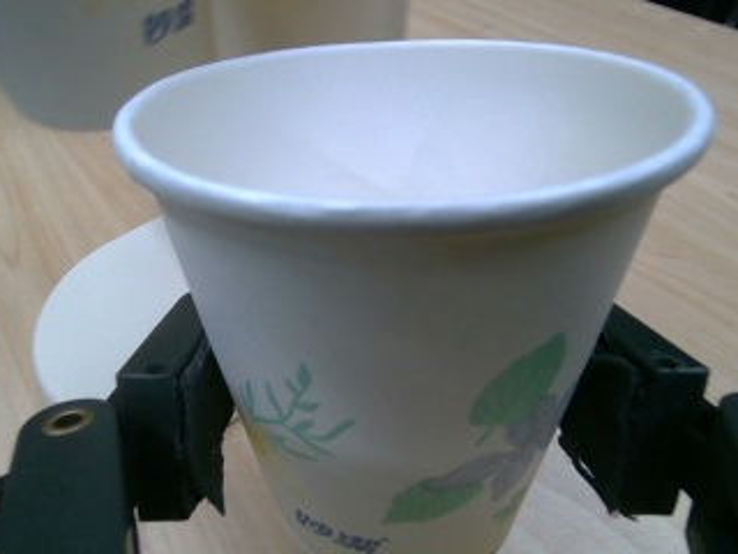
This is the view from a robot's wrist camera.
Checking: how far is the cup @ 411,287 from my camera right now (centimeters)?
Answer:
4cm
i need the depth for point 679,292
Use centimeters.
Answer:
21cm
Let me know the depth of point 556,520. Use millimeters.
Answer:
153mm
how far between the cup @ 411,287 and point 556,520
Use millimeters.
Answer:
143mm
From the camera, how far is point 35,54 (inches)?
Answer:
4in
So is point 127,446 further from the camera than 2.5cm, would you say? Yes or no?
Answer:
Yes
